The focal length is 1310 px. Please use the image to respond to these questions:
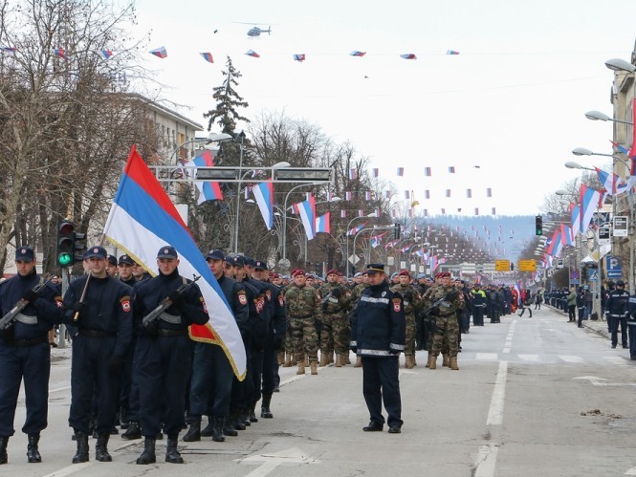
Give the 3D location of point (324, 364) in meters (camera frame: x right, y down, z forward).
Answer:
(0.14, 2.69, 27.98)

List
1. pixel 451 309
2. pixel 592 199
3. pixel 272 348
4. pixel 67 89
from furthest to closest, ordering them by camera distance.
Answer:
pixel 592 199, pixel 67 89, pixel 451 309, pixel 272 348

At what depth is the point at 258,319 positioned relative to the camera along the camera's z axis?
15.4 meters

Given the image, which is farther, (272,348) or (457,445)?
(272,348)

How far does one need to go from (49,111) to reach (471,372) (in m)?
17.8

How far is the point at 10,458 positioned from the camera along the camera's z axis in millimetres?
12457

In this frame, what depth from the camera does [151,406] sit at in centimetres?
1209

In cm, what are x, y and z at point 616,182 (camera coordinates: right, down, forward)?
(1076, -203, 4725)

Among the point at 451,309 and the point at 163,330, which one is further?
the point at 451,309

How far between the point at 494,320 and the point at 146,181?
181ft

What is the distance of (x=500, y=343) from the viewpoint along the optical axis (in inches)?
1618

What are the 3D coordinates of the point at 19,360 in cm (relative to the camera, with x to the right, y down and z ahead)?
(-277, 114, 1224)

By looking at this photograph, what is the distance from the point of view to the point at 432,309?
26757mm

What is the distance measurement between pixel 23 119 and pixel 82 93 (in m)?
2.24

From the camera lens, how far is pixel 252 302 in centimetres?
1516

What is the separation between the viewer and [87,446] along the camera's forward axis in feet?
39.9

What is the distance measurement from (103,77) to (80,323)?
94.1 ft

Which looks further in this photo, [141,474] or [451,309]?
[451,309]

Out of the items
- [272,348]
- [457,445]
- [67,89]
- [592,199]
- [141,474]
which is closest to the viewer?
[141,474]

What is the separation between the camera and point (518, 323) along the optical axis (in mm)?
66438

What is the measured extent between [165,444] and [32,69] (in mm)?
27456

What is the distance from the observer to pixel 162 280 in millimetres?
12262

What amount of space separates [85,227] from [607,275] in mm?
21718
